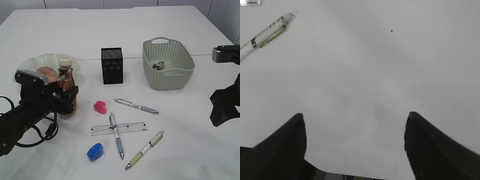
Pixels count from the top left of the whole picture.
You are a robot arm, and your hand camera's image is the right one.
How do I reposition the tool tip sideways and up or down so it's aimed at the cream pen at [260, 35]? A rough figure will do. left: 4 inches, then up: 1 inch
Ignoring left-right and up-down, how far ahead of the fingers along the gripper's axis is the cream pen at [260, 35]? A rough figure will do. about 6 inches
